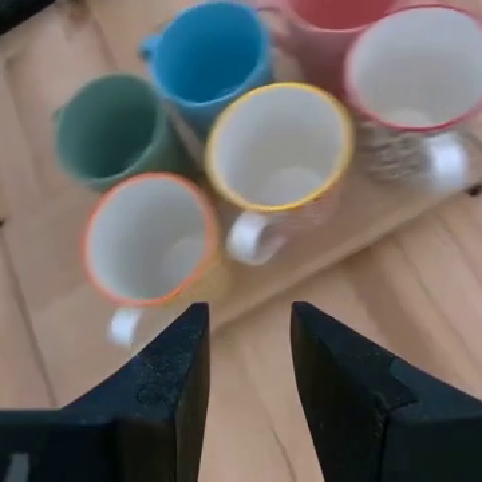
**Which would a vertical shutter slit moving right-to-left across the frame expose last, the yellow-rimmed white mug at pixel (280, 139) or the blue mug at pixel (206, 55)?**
the blue mug

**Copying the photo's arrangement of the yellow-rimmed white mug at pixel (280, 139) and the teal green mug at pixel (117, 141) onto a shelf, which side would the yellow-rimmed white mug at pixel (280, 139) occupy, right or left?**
right

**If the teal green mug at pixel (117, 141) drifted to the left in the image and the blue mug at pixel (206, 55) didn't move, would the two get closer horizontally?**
no

